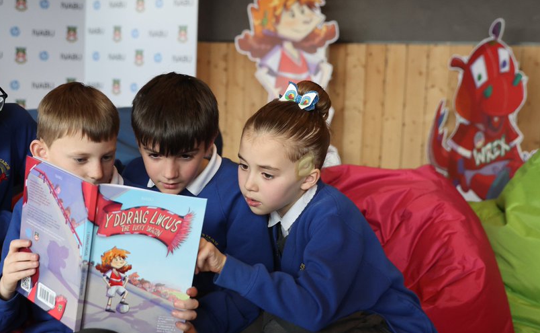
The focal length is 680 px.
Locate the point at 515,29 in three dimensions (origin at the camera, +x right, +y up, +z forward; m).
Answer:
(1.62, 0.90, 4.64)

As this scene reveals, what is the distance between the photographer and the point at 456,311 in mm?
2000

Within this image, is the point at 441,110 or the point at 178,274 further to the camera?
the point at 441,110

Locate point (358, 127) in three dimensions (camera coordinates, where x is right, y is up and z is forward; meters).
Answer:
(0.67, 0.29, 5.24)

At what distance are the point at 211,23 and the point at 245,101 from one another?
0.77 m

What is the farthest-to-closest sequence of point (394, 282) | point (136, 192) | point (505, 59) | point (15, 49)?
point (15, 49), point (505, 59), point (394, 282), point (136, 192)

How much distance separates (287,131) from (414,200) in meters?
0.93

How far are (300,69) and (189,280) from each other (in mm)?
3678

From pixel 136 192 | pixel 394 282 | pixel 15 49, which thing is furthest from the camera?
pixel 15 49

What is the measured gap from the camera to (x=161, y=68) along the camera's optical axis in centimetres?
538

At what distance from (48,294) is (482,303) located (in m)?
1.29

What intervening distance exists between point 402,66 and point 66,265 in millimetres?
4060

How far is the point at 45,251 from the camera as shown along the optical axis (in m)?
1.36

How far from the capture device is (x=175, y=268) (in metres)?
1.30

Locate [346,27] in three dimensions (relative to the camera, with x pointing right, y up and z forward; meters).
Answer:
(0.58, 1.05, 5.24)

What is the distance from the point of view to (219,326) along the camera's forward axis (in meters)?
1.48

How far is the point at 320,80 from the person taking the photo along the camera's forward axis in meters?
4.80

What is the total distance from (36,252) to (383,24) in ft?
13.6

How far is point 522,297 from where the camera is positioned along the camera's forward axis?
2368 millimetres

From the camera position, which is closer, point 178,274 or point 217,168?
point 178,274

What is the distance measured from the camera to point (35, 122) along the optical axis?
1.99 m

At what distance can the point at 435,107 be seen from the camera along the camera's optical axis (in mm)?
4929
